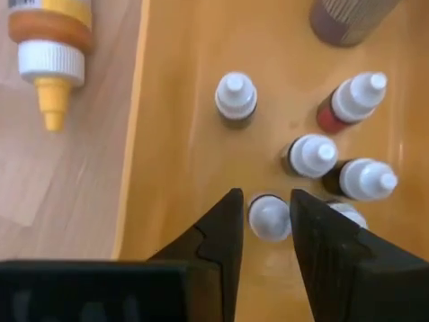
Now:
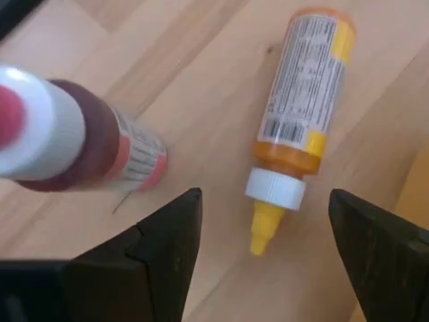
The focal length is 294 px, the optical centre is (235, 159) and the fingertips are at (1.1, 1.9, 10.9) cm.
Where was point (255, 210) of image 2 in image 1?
[38, 84]
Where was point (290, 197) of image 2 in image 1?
[71, 65]
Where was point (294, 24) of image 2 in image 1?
out of view
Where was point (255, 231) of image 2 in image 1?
[45, 106]
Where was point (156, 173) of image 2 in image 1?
out of view
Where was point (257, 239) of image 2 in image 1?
[49, 115]
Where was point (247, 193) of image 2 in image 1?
[23, 68]
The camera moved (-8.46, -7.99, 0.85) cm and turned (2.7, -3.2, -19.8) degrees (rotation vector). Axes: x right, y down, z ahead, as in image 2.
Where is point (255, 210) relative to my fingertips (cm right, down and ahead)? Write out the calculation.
In image 1: (38, 84)
Lens distortion: small
With the camera's turn undone = (38, 84) rotated by (-2.7, 3.2, 19.8) degrees = (96, 44)
Disparity in y = 44 - 210 = -166 px
Pixels from centre = 44 - 159 = -115 px
Depth = (focal length * move down - pixels from centre * move ahead) / disparity = (294 * (-7.99) - (-115) * 0.85) / (-166) = (-2349.06 - (-97.75)) / (-166) = -2251.31 / (-166) = 13.6 cm
Right of the camera = (x - centre x) * depth / focal length = (255 - 235) * 13.6 / 294 = 0.9 cm
Down from the camera = (y - centre y) * depth / focal length = (210 - 159) * 13.6 / 294 = 2.4 cm
From the fingertips = (right, down, depth) - fingertips = (0.9, 2.4, 13.6) - (1.1, 1.9, 10.9) = (-0.2, 0.5, 2.7) cm
Would the fingertips close on that exact spot? no
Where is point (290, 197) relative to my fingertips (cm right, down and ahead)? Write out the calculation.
In image 1: (71, 65)
Lens distortion: small
With the camera's turn undone = (71, 65) rotated by (-2.7, 3.2, 19.8) degrees = (131, 37)
Disparity in y = 37 - 197 = -160 px
Pixels from centre = 37 - 159 = -122 px
Depth = (focal length * move down - pixels from centre * move ahead) / disparity = (294 * (-7.99) - (-122) * 0.85) / (-160) = (-2349.06 - (-103.7)) / (-160) = -2245.36 / (-160) = 14.0 cm
Right of the camera = (x - centre x) * depth / focal length = (290 - 235) * 14.0 / 294 = 2.6 cm
Down from the camera = (y - centre y) * depth / focal length = (197 - 159) * 14.0 / 294 = 1.8 cm
From the fingertips = (right, down, depth) - fingertips = (2.6, 1.8, 14.0) - (1.1, 1.9, 10.9) = (1.5, -0.1, 3.1) cm
Would the fingertips close on that exact spot? no
